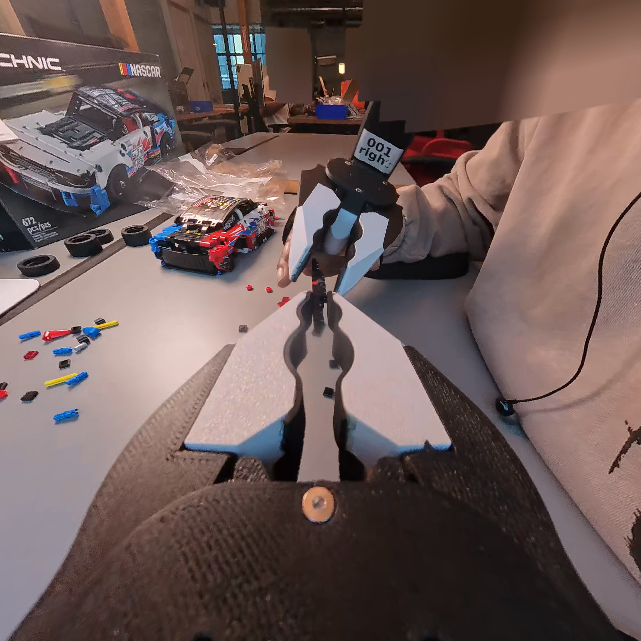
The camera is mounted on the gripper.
How far back from the lens is the surface at (1,131)?
1. 70.1cm
2. 35.5cm
2

distance from camera to the surface at (74,75)?
1. 63.2cm
2. 43.8cm
2

how far away is the surface at (211,224) from the camera in this shot
1. 62.1cm
2. 39.5cm
2

